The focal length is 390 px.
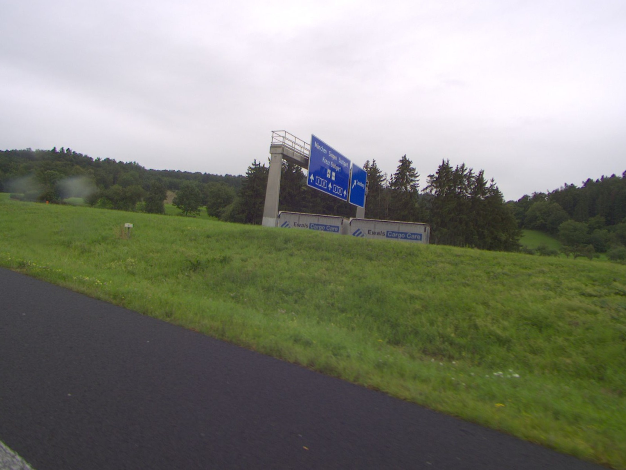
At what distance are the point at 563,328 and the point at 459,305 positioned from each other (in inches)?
76.8

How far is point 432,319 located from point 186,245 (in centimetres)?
1006

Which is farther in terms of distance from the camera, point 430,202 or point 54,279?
point 430,202

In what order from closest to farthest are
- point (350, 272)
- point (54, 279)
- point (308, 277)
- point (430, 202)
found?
1. point (54, 279)
2. point (308, 277)
3. point (350, 272)
4. point (430, 202)

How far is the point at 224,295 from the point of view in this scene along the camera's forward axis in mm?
9372

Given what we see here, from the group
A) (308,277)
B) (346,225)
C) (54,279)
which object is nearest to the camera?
(54,279)

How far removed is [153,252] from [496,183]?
79.6 m

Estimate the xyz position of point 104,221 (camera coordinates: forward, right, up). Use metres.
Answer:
(20.42, -11.07, 0.70)

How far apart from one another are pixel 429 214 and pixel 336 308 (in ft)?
247

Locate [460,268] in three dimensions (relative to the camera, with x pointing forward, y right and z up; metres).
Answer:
(12.36, 4.72, -1.02)

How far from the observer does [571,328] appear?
734cm

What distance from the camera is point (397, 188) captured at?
261 ft

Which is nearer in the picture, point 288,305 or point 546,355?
point 546,355

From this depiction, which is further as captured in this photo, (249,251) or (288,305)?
(249,251)

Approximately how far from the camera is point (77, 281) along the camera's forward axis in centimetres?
842

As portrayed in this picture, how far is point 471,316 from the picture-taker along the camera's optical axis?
8.19 m

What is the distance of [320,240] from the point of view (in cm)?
1616

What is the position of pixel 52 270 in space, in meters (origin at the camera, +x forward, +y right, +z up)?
(9.22, -6.29, -0.83)

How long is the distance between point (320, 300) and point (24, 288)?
19.7 ft

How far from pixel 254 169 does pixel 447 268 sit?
6679cm

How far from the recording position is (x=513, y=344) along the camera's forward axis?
7.10 metres

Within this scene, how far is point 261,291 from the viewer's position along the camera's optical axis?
9738 mm

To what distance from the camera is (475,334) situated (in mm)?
7530
